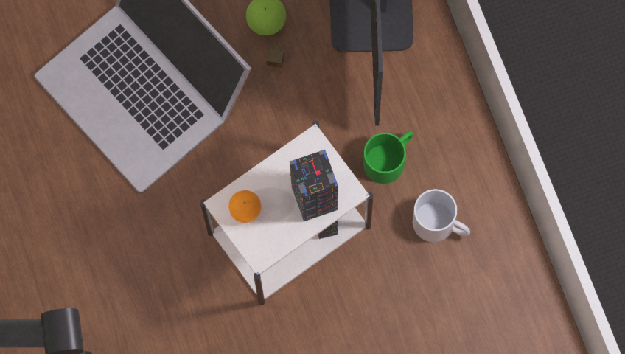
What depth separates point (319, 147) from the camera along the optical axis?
13.759ft

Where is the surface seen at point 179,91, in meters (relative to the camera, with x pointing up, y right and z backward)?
(0.176, -0.273, -4.484)

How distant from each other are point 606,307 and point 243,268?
114.3 cm

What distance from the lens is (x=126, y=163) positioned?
4.449m

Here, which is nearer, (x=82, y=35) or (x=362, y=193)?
(x=362, y=193)

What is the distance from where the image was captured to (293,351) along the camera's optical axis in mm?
4363

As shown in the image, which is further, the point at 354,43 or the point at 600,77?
the point at 600,77

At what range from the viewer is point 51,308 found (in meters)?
4.390

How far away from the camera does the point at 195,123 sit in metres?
4.468

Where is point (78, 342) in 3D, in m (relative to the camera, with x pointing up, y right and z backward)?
(-0.283, -0.400, -3.744)

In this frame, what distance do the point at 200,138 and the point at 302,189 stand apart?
541mm

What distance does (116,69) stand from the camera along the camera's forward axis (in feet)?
14.753

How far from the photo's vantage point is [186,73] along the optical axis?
4471mm

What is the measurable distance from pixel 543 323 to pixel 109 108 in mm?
984

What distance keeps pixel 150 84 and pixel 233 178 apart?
26.1 cm

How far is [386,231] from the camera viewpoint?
14.503ft

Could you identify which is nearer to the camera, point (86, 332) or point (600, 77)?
point (86, 332)
